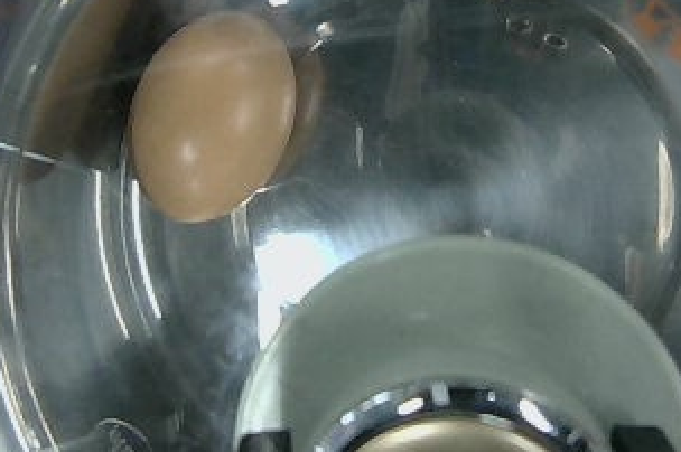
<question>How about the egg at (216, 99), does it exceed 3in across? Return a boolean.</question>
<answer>false</answer>
